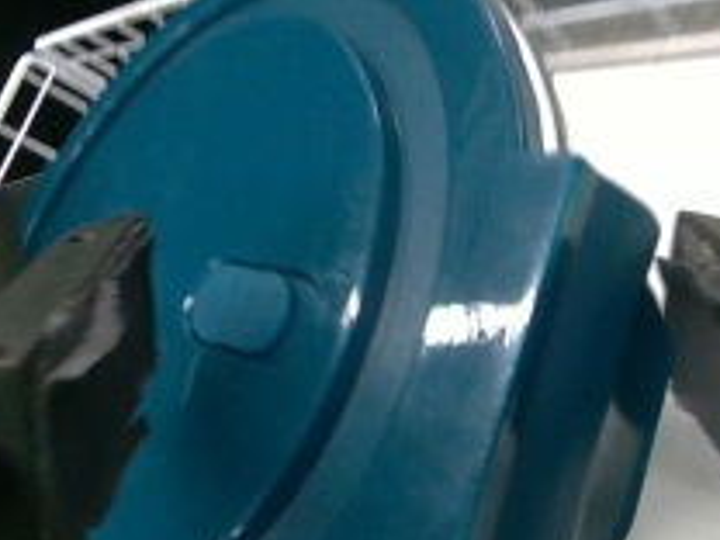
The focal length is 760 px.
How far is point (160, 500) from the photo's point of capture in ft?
0.342

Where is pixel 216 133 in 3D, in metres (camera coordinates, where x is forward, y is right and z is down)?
(0.139, -0.027, -0.026)

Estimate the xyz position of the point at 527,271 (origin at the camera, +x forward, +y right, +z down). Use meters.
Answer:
(0.079, 0.017, 0.000)

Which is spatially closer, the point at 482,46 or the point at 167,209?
the point at 482,46

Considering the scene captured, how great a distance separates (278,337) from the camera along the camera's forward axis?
0.331 feet

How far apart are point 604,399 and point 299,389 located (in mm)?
36

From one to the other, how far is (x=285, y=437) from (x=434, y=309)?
25mm

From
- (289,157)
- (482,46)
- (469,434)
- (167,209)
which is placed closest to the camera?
(469,434)

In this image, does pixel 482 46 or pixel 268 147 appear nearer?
pixel 482 46

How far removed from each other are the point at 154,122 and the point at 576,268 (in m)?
0.109

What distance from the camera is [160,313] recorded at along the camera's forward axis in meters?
0.130

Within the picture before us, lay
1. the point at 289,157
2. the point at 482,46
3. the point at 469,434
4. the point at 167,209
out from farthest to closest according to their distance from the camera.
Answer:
1. the point at 167,209
2. the point at 289,157
3. the point at 482,46
4. the point at 469,434

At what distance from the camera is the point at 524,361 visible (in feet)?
0.250

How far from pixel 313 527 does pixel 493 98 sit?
0.181ft

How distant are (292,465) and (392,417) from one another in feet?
0.050

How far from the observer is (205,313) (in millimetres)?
99

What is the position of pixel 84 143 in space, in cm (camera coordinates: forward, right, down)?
(17.8, -6.6, -3.0)

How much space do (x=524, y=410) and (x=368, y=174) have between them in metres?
0.041

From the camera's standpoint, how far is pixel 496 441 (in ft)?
0.245

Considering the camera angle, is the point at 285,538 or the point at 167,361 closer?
the point at 285,538

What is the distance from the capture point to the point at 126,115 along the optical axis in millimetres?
172

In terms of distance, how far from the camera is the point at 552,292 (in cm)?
7.8

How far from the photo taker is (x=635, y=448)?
93mm
